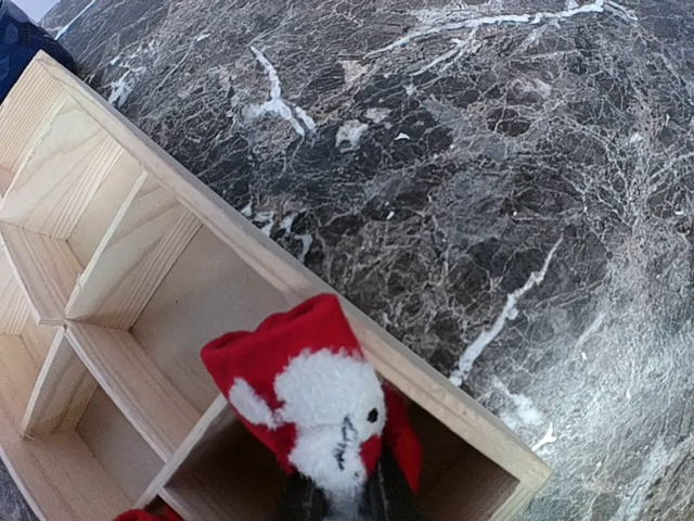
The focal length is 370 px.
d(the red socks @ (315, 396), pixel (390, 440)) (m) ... 0.026
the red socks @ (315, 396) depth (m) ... 0.068
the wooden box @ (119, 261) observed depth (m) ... 0.131
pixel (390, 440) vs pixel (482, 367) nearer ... pixel (390, 440)
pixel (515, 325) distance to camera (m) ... 0.129
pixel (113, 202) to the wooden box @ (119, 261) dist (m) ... 0.061
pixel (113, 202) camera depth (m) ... 0.172
